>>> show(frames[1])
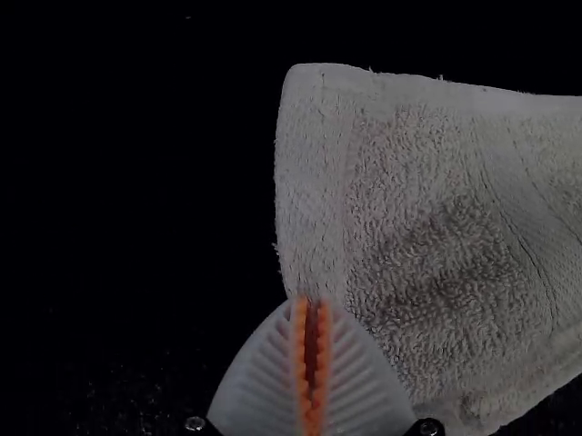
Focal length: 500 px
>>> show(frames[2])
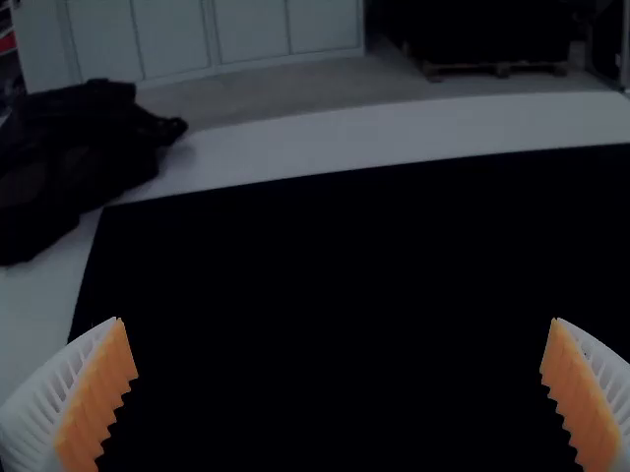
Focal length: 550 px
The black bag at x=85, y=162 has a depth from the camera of 0.749 metres.
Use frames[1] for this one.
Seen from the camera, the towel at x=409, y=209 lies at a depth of 0.158 metres.
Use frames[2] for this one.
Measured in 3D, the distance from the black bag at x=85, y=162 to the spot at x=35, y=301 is 0.231 metres.
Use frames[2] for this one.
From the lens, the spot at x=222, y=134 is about 1.029 metres away.
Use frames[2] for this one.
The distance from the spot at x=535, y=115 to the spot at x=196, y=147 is 0.691 metres.
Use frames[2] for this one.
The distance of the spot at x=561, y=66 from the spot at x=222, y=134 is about 2.952 metres.
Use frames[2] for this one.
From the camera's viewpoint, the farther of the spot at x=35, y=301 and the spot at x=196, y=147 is the spot at x=196, y=147.
